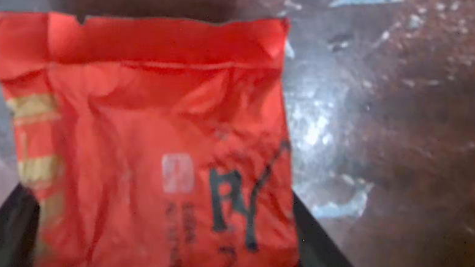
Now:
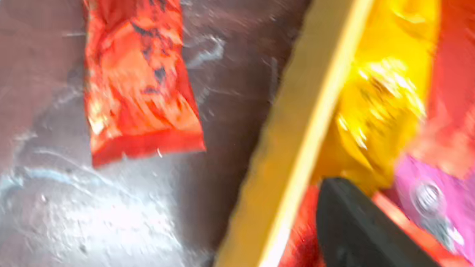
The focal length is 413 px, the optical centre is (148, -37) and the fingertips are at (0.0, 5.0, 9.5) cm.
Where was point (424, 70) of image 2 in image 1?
out of view
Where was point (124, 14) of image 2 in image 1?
[140, 247]
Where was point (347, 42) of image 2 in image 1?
out of view
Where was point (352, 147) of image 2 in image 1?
out of view
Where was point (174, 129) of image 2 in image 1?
out of view
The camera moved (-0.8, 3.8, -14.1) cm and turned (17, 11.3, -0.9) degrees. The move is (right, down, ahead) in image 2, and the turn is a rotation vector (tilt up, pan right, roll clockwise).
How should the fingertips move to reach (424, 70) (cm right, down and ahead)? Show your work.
In image 1: out of view, so can't triangulate
Depth ≈ 16.9 cm
Right of the camera ≈ 11.3 cm
Down from the camera ≈ 4.1 cm
Offset = (right, down, depth) − fingertips = (11.3, 4.1, 16.9) − (0.0, 5.0, 9.5) = (11.3, -0.9, 7.4) cm
Would closing now pinch that exact spot? no
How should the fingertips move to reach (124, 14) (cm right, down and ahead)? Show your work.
In image 1: (140, 247)
Lens distortion: small
Corrected for the turn = (140, 247) rotated by (-17, -11.3, 0.9) degrees = (32, 496)
Parallax in y = 496 − 14 = 482 px
Pixels from centre = 496 − (-37) = 533 px
Depth = (focal length × move down − pixels from centre × move ahead) ÷ parallax = (413 × 3.8 − 533 × (-14.1)) ÷ 482 = (1569.4 − (-7515.3)) ÷ 482 = 9084.7 ÷ 482 = 18.8 cm
Right of the camera = (x − centre x) × depth ÷ focal length = (124 − 148) × 18.8 ÷ 413 = -1.1 cm
Down from the camera = (y − centre y) × depth ÷ focal length = (14 − (-37)) × 18.8 ÷ 413 = 2.3 cm
Offset = (right, down, depth) − fingertips = (-1.1, 2.3, 18.8) − (0.0, 5.0, 9.5) = (-1.1, -2.7, 9.3) cm
Would closing now pinch that exact spot? no
